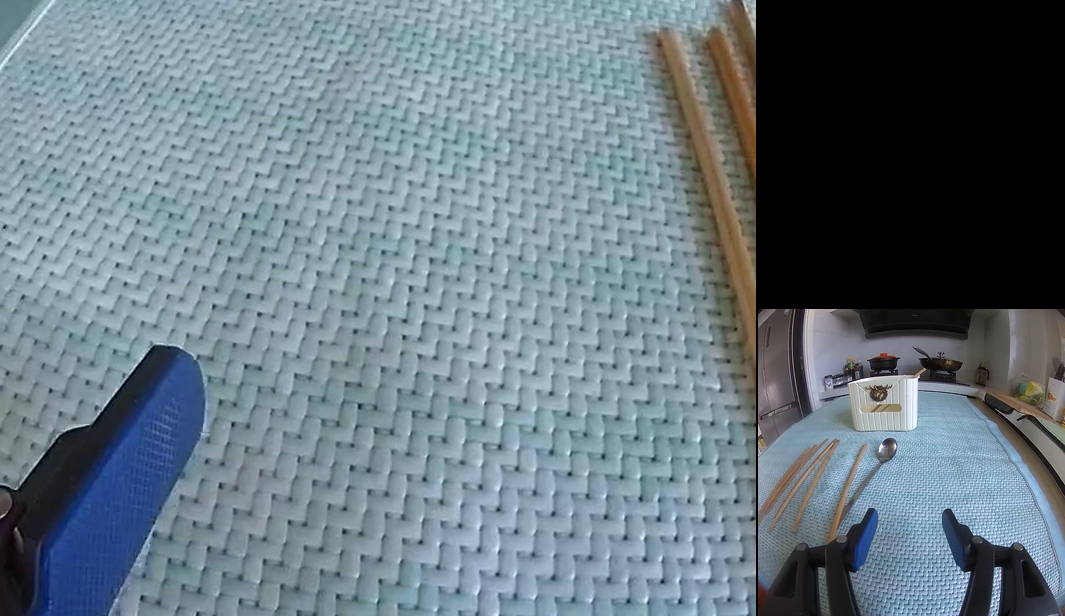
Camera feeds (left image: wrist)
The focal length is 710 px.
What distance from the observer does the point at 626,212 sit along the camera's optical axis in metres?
0.187

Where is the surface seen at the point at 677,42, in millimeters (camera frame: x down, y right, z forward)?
(-93, 107, 225)

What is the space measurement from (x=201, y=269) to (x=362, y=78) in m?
0.083

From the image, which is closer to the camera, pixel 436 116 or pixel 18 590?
pixel 18 590

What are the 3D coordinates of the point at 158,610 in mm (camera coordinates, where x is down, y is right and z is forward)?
(62, -44, 128)

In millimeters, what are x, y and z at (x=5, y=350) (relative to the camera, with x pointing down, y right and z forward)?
(14, -90, 155)

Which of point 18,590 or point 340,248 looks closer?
point 18,590

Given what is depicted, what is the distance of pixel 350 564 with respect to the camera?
13.6 cm

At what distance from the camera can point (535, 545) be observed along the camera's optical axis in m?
0.139

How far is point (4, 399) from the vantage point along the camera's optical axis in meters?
0.148

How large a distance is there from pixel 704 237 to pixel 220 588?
153mm

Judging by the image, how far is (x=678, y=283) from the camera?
0.176m

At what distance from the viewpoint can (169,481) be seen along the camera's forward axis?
4.29 inches

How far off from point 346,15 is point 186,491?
166 millimetres

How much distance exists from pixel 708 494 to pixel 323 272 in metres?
0.105

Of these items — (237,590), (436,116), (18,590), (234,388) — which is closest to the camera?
(18,590)

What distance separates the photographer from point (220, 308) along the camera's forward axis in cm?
16.8

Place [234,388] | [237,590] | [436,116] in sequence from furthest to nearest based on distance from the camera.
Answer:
[436,116]
[234,388]
[237,590]

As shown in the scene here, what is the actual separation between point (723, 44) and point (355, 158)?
14.7cm

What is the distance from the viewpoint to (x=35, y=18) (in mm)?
224

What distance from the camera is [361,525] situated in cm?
14.1

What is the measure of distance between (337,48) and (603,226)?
0.341 feet
